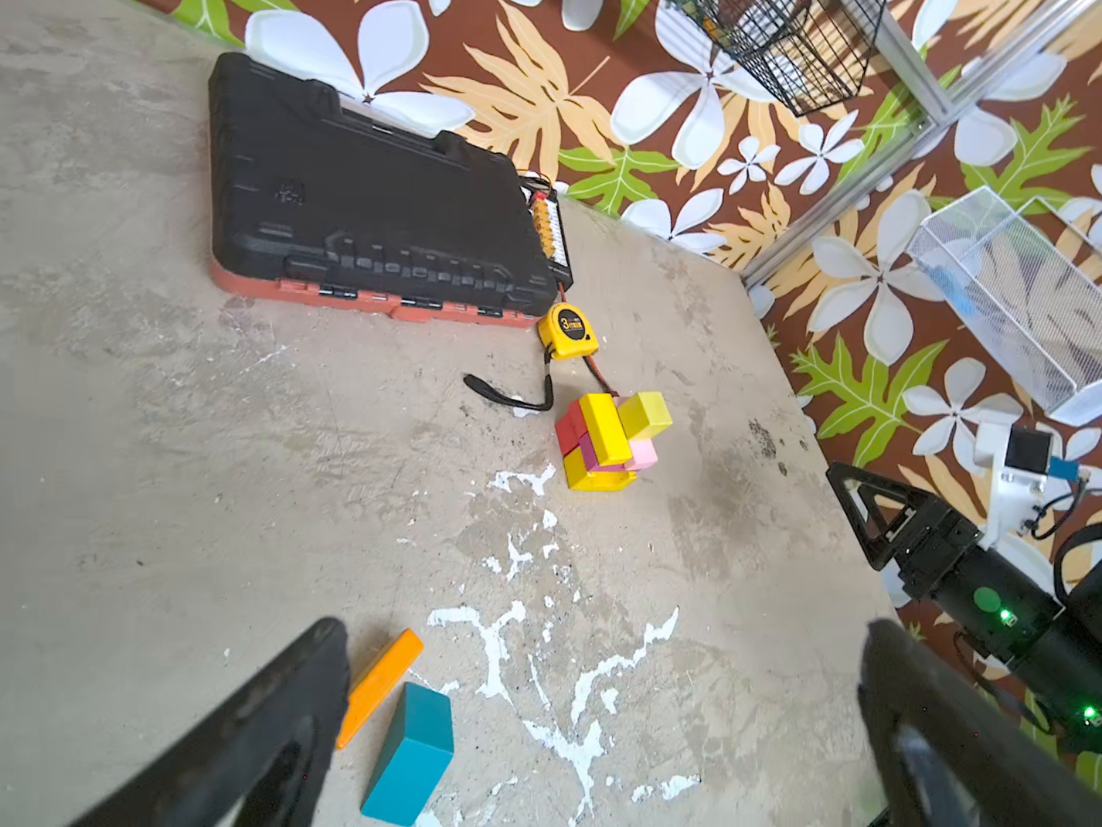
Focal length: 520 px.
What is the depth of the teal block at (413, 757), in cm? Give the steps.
Actual span ≈ 3.5 cm
Edge pixels: (382, 747), (446, 769)
Apparent span = √((446 − 382)² + (769 − 747)²) = 68 px
Distance = focal length × actual span / apparent span = 520 × 3.5 / 68 = 26.8 cm
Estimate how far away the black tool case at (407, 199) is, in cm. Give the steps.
Actual span ≈ 25.5 cm
Edge pixels: (212, 160), (531, 224)
Apparent span = √((531 − 212)² + (224 − 160)²) = 325 px
Distance = focal length × actual span / apparent span = 520 × 25.5 / 325 = 40.8 cm
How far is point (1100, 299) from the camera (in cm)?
64.0
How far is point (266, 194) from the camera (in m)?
0.35
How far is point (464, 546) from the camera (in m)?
0.37
